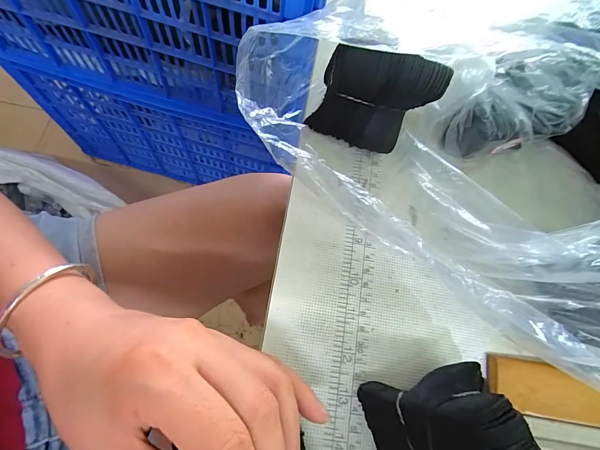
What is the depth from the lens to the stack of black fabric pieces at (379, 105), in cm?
22.3
